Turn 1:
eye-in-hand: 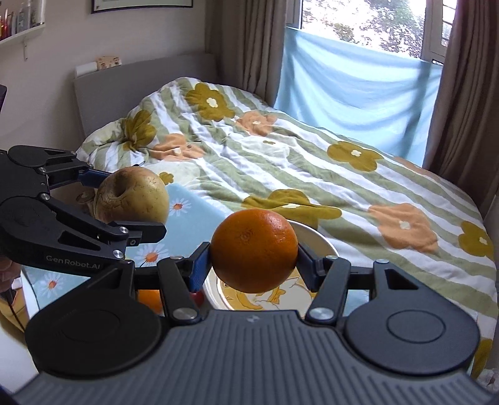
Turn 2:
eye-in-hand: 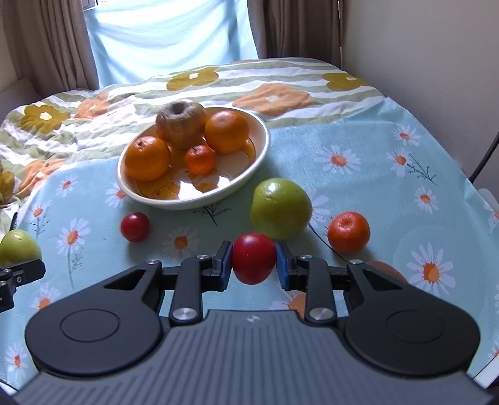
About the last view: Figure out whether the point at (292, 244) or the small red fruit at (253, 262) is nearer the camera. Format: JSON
{"result": "small red fruit at (253, 262)"}
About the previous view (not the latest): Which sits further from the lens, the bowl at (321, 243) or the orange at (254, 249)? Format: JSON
{"result": "bowl"}
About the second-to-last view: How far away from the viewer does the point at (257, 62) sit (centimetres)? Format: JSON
{"result_cm": 146.3}
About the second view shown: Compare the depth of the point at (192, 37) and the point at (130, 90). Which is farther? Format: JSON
{"result": "point at (192, 37)"}
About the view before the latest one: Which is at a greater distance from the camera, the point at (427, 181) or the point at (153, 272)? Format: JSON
{"result": "point at (427, 181)"}
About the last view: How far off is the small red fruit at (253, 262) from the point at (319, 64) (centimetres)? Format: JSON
{"result_cm": 127.9}
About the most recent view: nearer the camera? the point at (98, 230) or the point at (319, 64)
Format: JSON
{"result": "point at (98, 230)"}
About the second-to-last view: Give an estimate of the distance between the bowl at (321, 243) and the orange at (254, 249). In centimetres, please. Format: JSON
{"result_cm": 26.0}
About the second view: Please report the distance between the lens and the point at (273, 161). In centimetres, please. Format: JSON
{"result_cm": 29.5}
